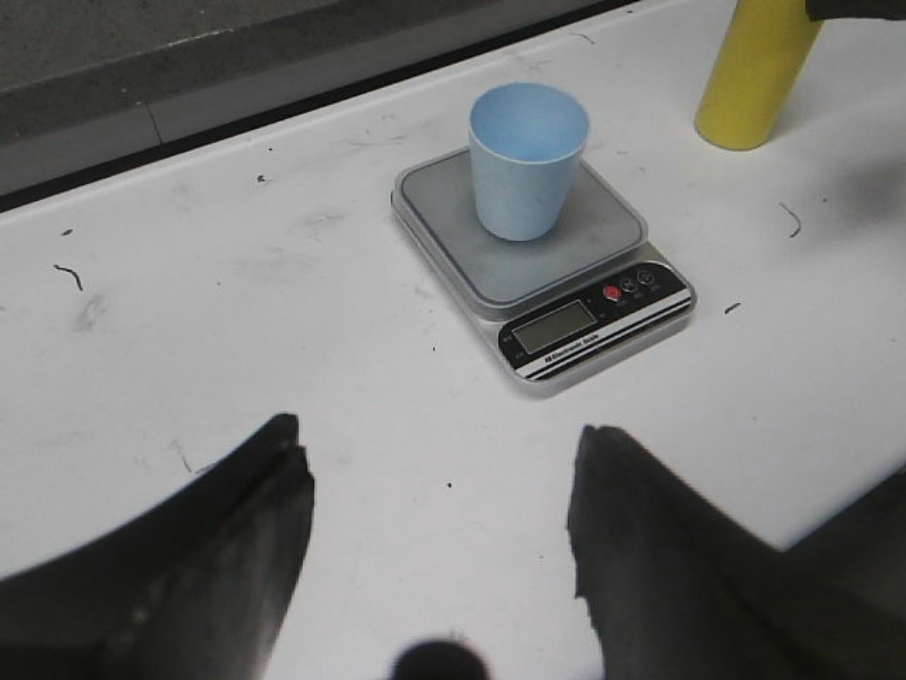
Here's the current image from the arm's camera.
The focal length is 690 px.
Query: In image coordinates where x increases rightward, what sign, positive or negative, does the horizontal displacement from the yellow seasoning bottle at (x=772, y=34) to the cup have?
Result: Negative.
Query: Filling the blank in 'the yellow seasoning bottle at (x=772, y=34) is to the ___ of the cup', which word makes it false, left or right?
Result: Left.
